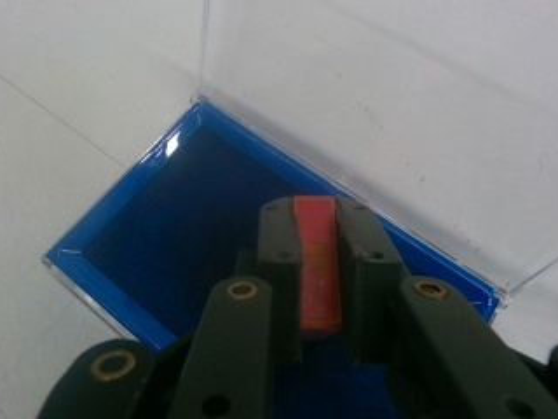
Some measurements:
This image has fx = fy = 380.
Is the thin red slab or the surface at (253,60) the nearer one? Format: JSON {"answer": "thin red slab"}
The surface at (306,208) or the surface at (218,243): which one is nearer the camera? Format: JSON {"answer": "surface at (306,208)"}
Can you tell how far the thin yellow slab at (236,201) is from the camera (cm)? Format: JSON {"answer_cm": null}
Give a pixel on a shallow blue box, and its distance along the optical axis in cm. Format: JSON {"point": [171, 210], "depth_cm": 13.8}
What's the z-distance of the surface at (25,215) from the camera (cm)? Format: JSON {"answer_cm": 15.3}
